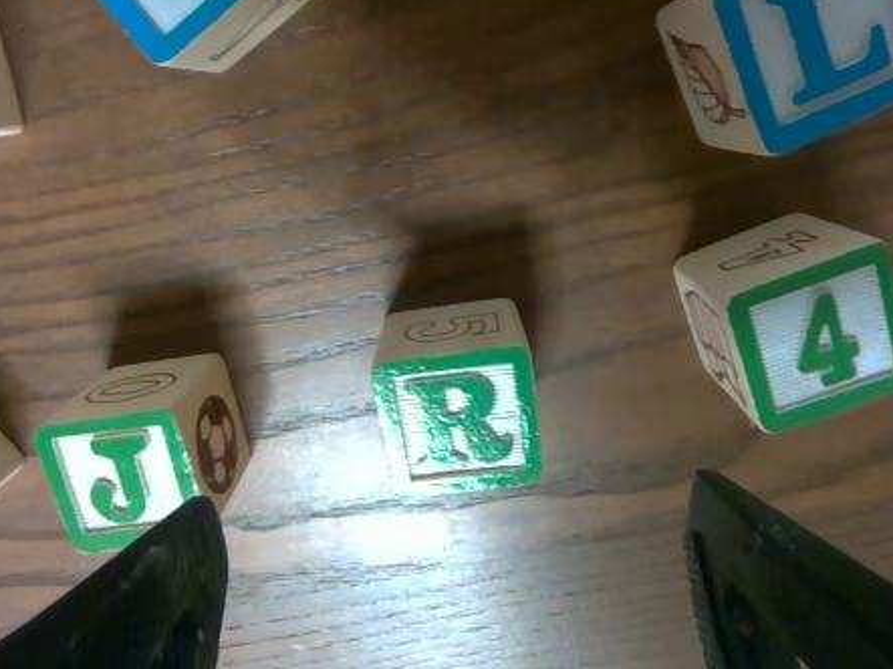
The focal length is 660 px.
I want a half-size crop that includes the cube at column 791, row 293. Which half do I discard, right or left?
Answer:
left
If a cursor that belongs on the green-faced block at column 454, row 379 sat on the cube at column 791, row 293 instead, which way would it be off, right or left?
Answer:
right
